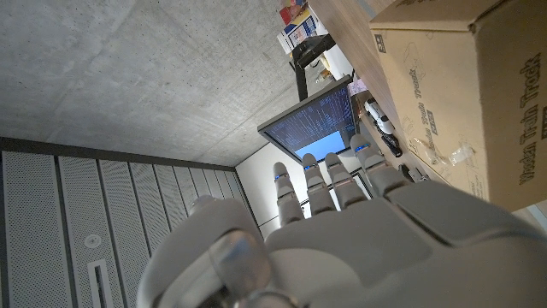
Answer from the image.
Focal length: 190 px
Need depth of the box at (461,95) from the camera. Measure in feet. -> 0.5
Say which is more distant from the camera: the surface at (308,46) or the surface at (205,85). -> surface at (205,85)
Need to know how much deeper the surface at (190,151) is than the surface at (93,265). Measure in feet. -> 2.9
